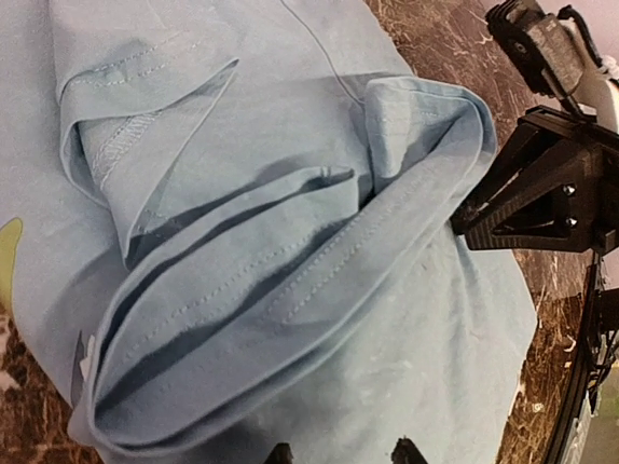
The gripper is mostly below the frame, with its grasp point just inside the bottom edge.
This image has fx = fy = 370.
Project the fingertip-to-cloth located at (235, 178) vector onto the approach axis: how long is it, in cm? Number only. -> 5.4
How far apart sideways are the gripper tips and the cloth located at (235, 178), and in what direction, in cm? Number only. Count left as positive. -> +3.6
